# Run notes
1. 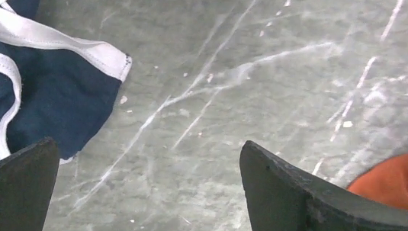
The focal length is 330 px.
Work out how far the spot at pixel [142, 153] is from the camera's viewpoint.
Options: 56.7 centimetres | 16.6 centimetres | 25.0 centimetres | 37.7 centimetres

25.0 centimetres

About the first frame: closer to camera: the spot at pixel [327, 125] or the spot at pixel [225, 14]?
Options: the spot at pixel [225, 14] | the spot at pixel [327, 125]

the spot at pixel [225, 14]

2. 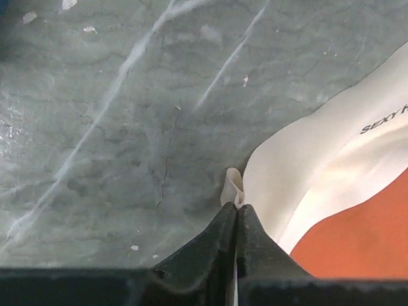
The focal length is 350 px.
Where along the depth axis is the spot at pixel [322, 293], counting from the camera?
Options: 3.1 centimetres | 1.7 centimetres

3.1 centimetres

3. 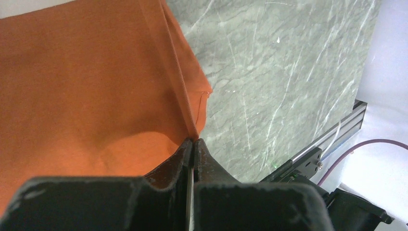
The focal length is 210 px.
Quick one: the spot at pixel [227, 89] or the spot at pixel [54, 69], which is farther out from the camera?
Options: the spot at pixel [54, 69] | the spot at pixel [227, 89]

the spot at pixel [227, 89]

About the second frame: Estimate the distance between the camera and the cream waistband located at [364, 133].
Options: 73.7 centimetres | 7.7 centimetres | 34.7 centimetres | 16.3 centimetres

16.3 centimetres

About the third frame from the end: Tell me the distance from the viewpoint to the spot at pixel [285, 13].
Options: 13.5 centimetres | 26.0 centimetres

26.0 centimetres

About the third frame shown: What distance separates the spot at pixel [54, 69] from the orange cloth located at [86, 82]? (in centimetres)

1.9 centimetres.

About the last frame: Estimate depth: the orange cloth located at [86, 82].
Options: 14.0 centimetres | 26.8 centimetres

14.0 centimetres

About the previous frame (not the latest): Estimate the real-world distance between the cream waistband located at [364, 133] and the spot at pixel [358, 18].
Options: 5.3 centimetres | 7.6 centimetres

5.3 centimetres

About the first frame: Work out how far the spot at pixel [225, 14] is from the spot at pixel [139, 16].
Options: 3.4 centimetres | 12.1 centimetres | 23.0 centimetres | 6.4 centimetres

6.4 centimetres

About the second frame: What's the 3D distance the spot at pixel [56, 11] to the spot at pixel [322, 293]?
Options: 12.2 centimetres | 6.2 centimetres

12.2 centimetres

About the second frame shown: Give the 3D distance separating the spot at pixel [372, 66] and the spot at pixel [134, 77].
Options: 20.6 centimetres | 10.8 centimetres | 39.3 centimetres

10.8 centimetres

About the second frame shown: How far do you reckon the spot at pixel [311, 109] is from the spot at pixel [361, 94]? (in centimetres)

2.6 centimetres.

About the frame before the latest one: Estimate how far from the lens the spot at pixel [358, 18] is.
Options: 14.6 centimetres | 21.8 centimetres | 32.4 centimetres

14.6 centimetres

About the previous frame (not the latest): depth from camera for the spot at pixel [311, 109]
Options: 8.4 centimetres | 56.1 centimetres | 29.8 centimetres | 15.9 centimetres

15.9 centimetres

